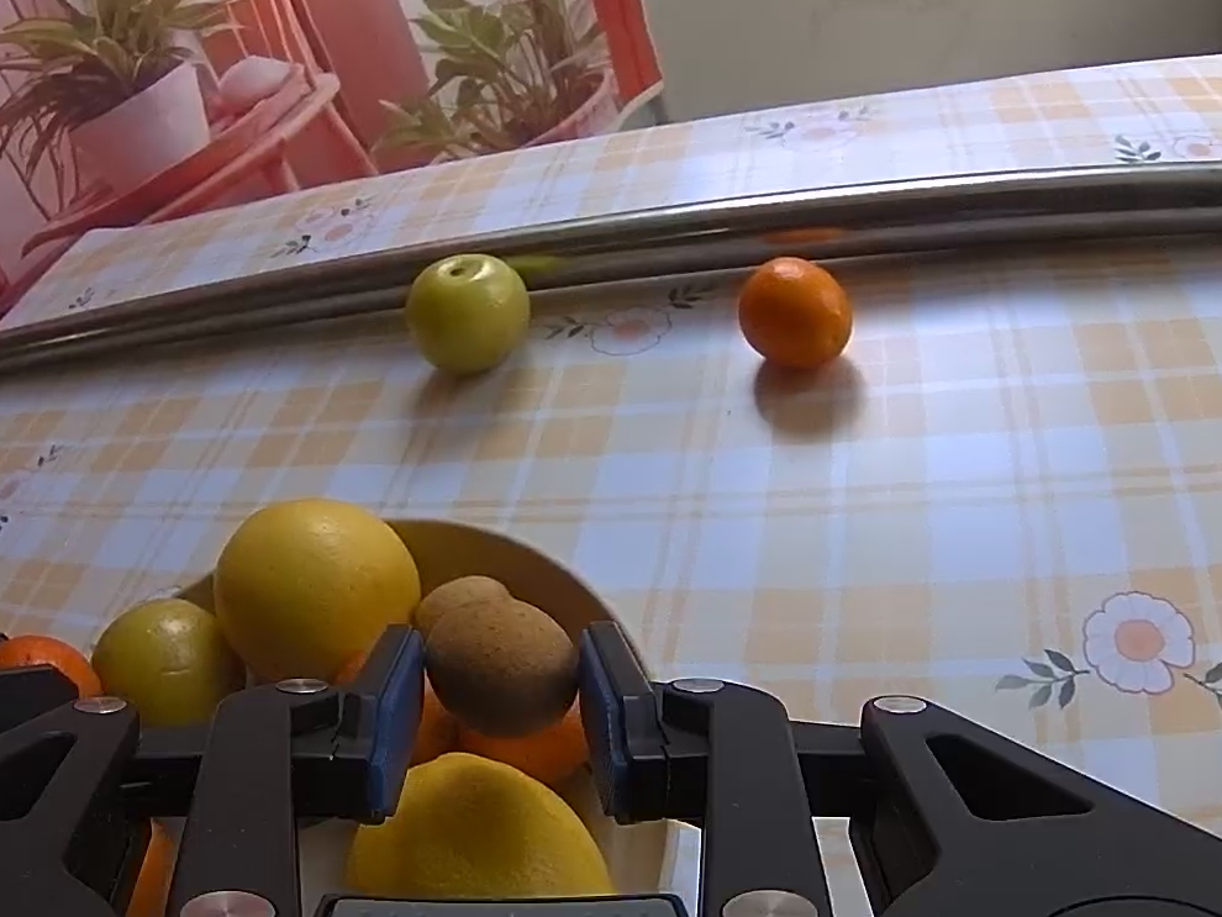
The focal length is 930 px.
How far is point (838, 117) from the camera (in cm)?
42.9
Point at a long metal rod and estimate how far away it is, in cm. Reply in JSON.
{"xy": [976, 203], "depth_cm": 29.7}
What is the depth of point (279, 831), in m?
0.069
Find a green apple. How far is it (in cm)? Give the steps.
Location: (467, 314)
Edges: (414, 340), (525, 285)
Size in the image = sqrt((525 - 414)**2 + (340 - 285)**2) = 124 px
Actual size ~ 4.7 cm
Depth = focal length * actual size / size in the image = 930 * 4.7 / 124 = 35.2 cm
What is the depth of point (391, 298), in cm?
40.8
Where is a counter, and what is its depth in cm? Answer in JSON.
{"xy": [976, 505], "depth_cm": 23.5}
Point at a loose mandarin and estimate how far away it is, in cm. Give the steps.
Location: (794, 314)
Edges: (752, 272), (837, 358)
Size in the image = sqrt((837 - 752)**2 + (358 - 272)**2) = 121 px
Actual size ~ 4.0 cm
Depth = focal length * actual size / size in the image = 930 * 4.0 / 121 = 30.7 cm
